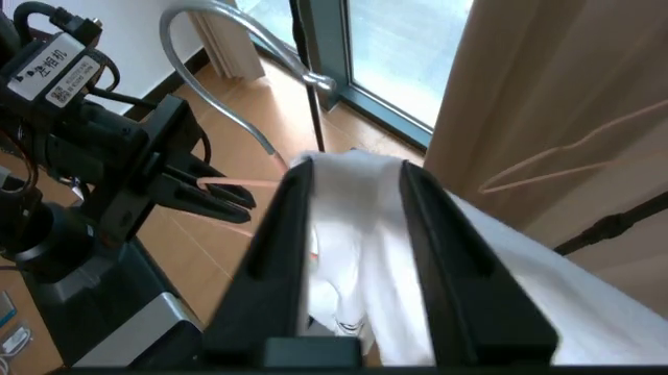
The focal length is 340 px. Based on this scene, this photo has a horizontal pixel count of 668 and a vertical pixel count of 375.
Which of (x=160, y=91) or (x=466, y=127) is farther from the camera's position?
(x=160, y=91)

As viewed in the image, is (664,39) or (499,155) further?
(499,155)

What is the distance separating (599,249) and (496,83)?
552mm

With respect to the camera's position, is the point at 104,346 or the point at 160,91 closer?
the point at 104,346

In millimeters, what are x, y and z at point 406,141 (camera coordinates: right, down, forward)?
(346, -207, 1536)

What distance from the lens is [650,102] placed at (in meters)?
0.573

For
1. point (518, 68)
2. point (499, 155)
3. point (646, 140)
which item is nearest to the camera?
point (646, 140)

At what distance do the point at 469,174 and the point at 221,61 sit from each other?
1.304m

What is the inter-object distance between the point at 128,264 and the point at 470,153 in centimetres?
97.6

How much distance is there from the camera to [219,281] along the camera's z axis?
135.6 cm

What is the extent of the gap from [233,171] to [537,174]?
1.215 metres

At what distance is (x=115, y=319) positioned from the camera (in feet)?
1.462

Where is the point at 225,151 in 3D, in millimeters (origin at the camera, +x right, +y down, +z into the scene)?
(-504, -167, 1612)

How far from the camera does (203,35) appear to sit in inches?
61.66

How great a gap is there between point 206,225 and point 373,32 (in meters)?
1.076

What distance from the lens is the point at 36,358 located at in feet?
4.382

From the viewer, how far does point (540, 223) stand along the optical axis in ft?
3.082

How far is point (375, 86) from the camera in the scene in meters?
1.594

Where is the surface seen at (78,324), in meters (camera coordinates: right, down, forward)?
(-0.338, 0.186, 0.443)

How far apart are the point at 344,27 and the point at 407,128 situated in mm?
511

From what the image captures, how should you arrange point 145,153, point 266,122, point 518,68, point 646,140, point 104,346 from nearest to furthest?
point 145,153 < point 104,346 < point 646,140 < point 518,68 < point 266,122

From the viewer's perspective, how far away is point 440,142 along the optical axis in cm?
102.3

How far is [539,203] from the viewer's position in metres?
0.930
